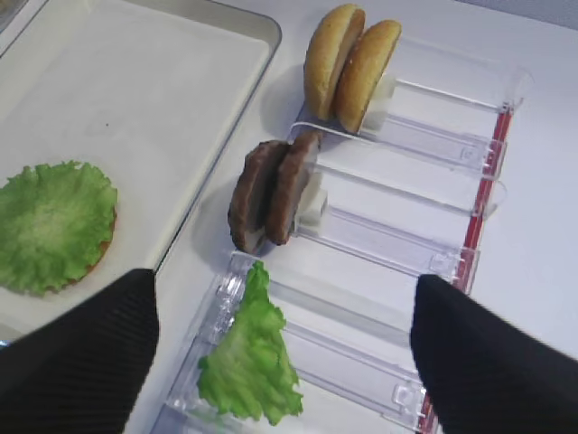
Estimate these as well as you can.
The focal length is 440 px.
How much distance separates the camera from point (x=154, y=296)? 119 mm
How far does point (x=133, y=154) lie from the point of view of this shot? 408 mm
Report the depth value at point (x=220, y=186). 395 mm
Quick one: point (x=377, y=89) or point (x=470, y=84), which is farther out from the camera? point (x=470, y=84)
